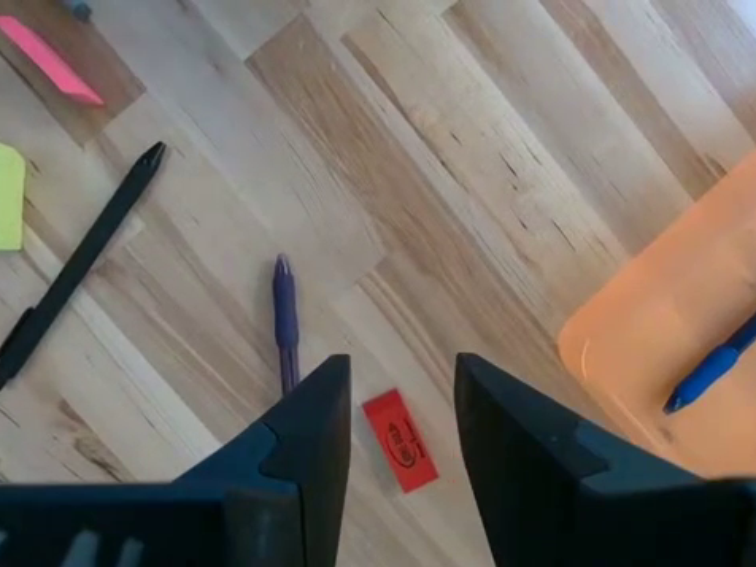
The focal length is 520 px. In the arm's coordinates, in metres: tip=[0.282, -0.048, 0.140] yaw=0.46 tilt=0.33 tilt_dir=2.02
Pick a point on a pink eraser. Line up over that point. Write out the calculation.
Pink eraser: pixel (21, 34)
Where the gripper would land: (381, 315)
Error right in the picture ≈ -0.163 m
Error up in the picture ≈ 0.129 m
Picture right, in the arm's axes = (cos(yaw), sin(yaw)) = (cos(0.46), sin(0.46)) = (0.896, 0.444)
Picture up, in the arm's axes = (-sin(yaw), cos(yaw)) = (-0.444, 0.896)
Move = error right * picture right + error up * picture up = -0.163 * (0.896, 0.444) + 0.129 * (-0.444, 0.896) = (-0.203, 0.043) m
Goal = tip + move = (0.282, -0.048) + (-0.203, 0.043) = (0.079, -0.005) m
Distance to move = sqrt((-0.203)^2 + 0.043^2) = 0.208 m
Lined up before the move (within 0.02 m)? 0.208 >= 0.02, so no
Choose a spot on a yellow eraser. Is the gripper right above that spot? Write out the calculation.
Yellow eraser: pixel (3, 165)
Where the gripper would land: (381, 315)
Error right in the picture ≈ -0.177 m
Error up in the picture ≈ 0.071 m
Picture right, in the arm's axes = (cos(yaw), sin(yaw)) = (cos(0.46), sin(0.46)) = (0.896, 0.444)
Picture up, in the arm's axes = (-sin(yaw), cos(yaw)) = (-0.444, 0.896)
Move = error right * picture right + error up * picture up = -0.177 * (0.896, 0.444) + 0.071 * (-0.444, 0.896) = (-0.190, -0.015) m
Goal = tip + move = (0.282, -0.048) + (-0.190, -0.015) = (0.092, -0.063) m
Distance to move = sqrt((-0.190)^2 + (-0.015)^2) = 0.191 m
Lined up (within 0.02 m)? 0.191 >= 0.02, so no
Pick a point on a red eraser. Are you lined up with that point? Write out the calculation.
Red eraser: pixel (399, 435)
Where the gripper would land: (381, 315)
Error right in the picture ≈ 0.009 m
Error up in the picture ≈ -0.061 m
Picture right, in the arm's axes = (cos(yaw), sin(yaw)) = (cos(0.46), sin(0.46)) = (0.896, 0.444)
Picture up, in the arm's axes = (-sin(yaw), cos(yaw)) = (-0.444, 0.896)
Move = error right * picture right + error up * picture up = 0.009 * (0.896, 0.444) + (-0.061) * (-0.444, 0.896) = (0.035, -0.051) m
Goal = tip + move = (0.282, -0.048) + (0.035, -0.051) = (0.317, -0.099) m
Distance to move = sqrt(0.035^2 + (-0.051)^2) = 0.062 m
Lined up (within 0.02 m)? 0.062 >= 0.02, so no
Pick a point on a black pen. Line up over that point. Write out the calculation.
Black pen: pixel (27, 332)
Where the gripper would land: (381, 315)
Error right in the picture ≈ -0.172 m
Error up in the picture ≈ -0.007 m
Picture right, in the arm's axes = (cos(yaw), sin(yaw)) = (cos(0.46), sin(0.46)) = (0.896, 0.444)
Picture up, in the arm's axes = (-sin(yaw), cos(yaw)) = (-0.444, 0.896)
Move = error right * picture right + error up * picture up = -0.172 * (0.896, 0.444) + (-0.007) * (-0.444, 0.896) = (-0.151, -0.083) m
Goal = tip + move = (0.282, -0.048) + (-0.151, -0.083) = (0.131, -0.131) m
Distance to move = sqrt((-0.151)^2 + (-0.083)^2) = 0.172 m
Lined up before the move (within 0.02 m)? 0.172 >= 0.02, so no
